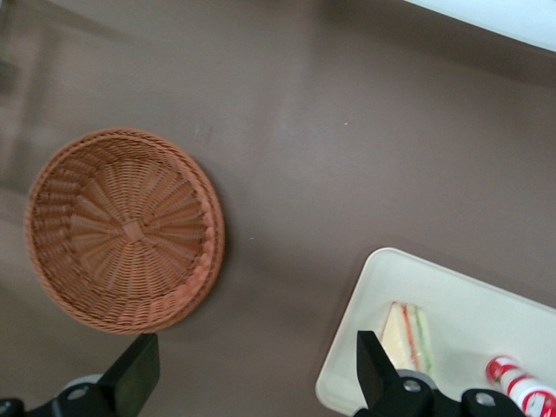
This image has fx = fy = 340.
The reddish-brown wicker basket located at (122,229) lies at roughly twenty-one inches from the camera.
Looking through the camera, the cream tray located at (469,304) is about twenty inches away.
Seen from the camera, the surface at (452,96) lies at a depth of nineteen inches.
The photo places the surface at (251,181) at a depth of twenty inches.
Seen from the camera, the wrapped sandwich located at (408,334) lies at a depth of nineteen inches.
